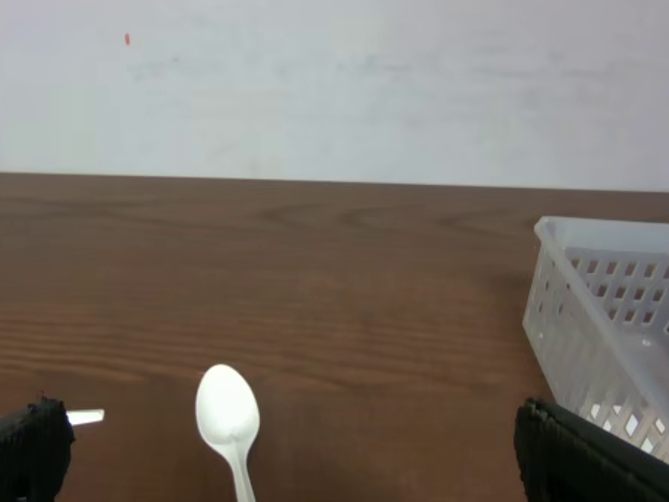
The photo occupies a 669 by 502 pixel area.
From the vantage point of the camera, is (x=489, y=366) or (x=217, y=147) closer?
(x=489, y=366)

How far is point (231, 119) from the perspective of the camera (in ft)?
1.883

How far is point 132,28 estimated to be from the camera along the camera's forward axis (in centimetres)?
52.0

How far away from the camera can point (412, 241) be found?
50.0cm

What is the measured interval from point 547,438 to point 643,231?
323 millimetres

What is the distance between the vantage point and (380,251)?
0.478 m

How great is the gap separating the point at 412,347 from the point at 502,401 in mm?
71

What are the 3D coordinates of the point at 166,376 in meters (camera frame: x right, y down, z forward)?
(-0.116, 0.086, 0.318)

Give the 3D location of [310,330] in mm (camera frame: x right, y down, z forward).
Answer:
(-20, 62, 370)

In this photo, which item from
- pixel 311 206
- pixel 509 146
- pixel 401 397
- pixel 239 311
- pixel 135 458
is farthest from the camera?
pixel 509 146

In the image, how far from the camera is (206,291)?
1.323 ft

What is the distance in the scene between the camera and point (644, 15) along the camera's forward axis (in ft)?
1.749

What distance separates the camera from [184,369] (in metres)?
0.324

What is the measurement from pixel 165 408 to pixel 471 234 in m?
0.361

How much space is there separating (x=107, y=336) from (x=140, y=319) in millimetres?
29

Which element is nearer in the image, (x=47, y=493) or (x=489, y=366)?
(x=47, y=493)

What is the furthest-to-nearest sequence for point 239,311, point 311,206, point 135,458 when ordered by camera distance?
1. point 311,206
2. point 239,311
3. point 135,458

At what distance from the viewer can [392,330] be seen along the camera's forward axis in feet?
1.241

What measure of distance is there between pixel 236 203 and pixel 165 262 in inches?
5.57

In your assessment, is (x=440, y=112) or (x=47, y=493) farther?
(x=440, y=112)

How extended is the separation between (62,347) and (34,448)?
29.4 centimetres

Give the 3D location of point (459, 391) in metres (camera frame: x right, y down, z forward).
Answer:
(0.084, 0.095, 0.330)

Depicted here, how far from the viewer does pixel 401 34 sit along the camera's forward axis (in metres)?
0.534
